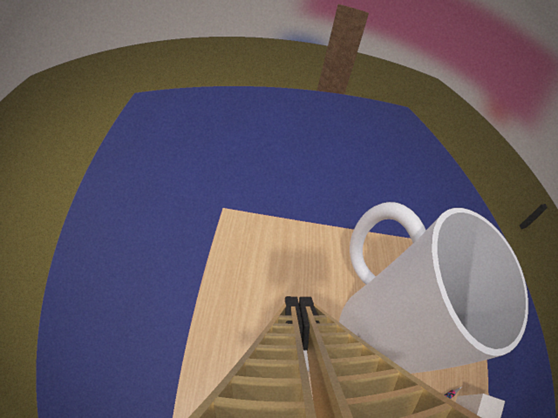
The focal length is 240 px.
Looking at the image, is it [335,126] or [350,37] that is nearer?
[335,126]

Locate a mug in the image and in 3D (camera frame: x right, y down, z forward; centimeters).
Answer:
(419, 300), at (6.0, 3.9, 8.4)

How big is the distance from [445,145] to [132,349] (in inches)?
97.37

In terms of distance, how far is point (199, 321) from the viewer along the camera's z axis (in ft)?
0.511

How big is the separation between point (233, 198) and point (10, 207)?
5.626ft

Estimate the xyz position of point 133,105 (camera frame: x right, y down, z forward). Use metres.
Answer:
(-0.251, -0.179, 0.331)

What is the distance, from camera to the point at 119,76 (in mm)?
1914

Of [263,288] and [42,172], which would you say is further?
[42,172]

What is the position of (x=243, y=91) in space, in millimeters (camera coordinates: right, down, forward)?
(-63, -211, 389)

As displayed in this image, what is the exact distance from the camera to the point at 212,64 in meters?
2.161

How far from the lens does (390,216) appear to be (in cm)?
12.6

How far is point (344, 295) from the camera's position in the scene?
0.184 metres

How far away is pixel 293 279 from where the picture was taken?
188 mm

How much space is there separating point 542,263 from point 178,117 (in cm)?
263.8

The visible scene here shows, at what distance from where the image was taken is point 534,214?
1.163 m

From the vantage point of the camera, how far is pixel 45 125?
4.252ft

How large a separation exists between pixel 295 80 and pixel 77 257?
233.6cm

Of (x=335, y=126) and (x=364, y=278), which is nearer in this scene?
(x=364, y=278)
